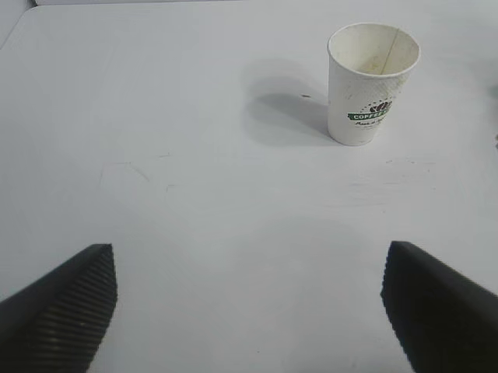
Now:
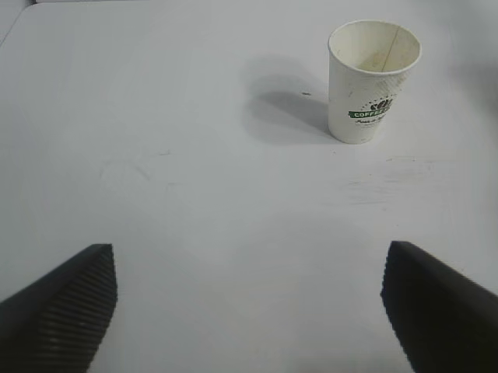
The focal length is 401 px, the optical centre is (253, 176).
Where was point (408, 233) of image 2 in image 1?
[408, 235]
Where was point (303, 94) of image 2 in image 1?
[303, 96]
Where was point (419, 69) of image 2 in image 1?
[418, 72]
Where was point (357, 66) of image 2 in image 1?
[356, 69]
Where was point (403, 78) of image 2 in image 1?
[402, 81]
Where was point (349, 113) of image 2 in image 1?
[349, 115]
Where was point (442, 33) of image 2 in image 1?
[441, 36]
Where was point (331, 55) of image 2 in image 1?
[331, 58]
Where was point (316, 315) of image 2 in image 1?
[315, 316]
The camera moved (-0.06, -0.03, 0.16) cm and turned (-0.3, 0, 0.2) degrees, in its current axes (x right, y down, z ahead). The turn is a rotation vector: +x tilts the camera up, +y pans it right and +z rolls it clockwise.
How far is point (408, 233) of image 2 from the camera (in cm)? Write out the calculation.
Same point in image 1: (408, 235)
Lens distortion: small
Without the rotation = (408, 235) rotated by (0.3, 0, -0.2) degrees = (408, 232)
Parallax in y = 232 - 233 = -1 px, too small to triangulate
Depth by eye ≈ 39.6 cm
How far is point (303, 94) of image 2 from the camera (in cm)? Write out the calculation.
Same point in image 1: (303, 96)
Lens distortion: small
Without the rotation = (303, 96) rotated by (0.3, 0, -0.2) degrees = (303, 94)
Parallax in x = 303 - 303 = 0 px, too small to triangulate
Depth by eye ≈ 51.7 cm
